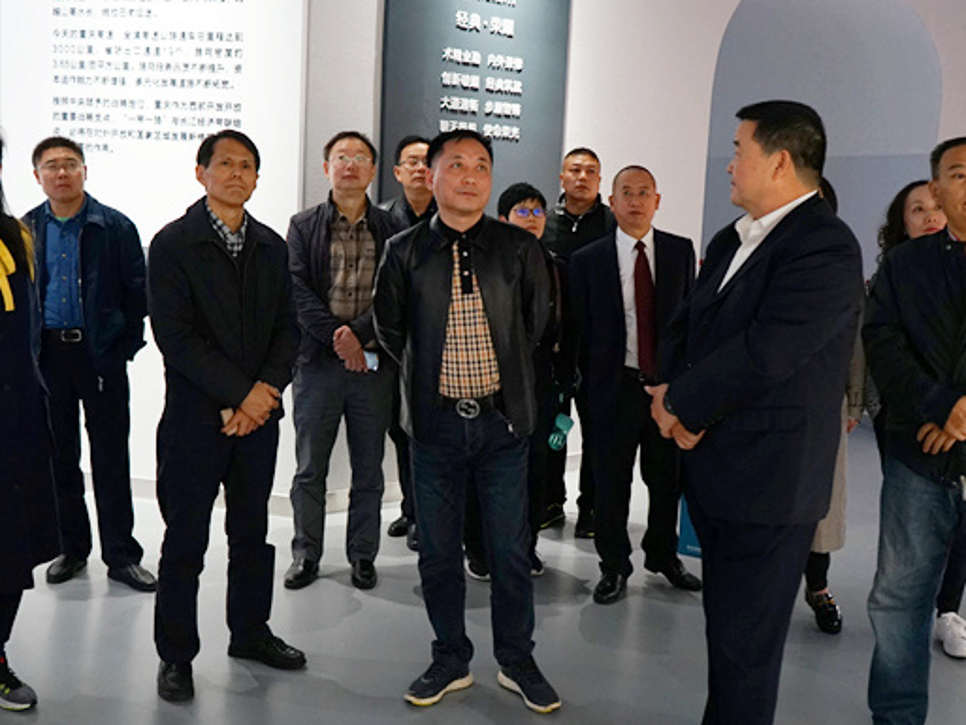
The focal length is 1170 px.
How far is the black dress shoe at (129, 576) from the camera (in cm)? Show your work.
Edges: (109, 569), (155, 591)
Real size parallel to the image plane ≈ 20.1 cm
Size in the image = sqrt((155 - 109)^2 + (591 - 569)^2) = 51 px
Depth = focal length * real size / size in the image = 1170 * 20.1 / 51 = 461.1 cm
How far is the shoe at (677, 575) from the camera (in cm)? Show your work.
Edges: (647, 566), (701, 589)
Real size parallel to the image plane ≈ 25.1 cm
Size in the image = sqrt((701 - 647)^2 + (589 - 566)^2) = 59 px
Depth = focal length * real size / size in the image = 1170 * 25.1 / 59 = 497.7 cm
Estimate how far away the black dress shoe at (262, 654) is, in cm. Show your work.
Edges: (230, 641), (307, 660)
Real size parallel to the image plane ≈ 26.0 cm
Size in the image = sqrt((307 - 230)^2 + (660 - 641)^2) = 79 px
Depth = focal length * real size / size in the image = 1170 * 26.0 / 79 = 385.1 cm
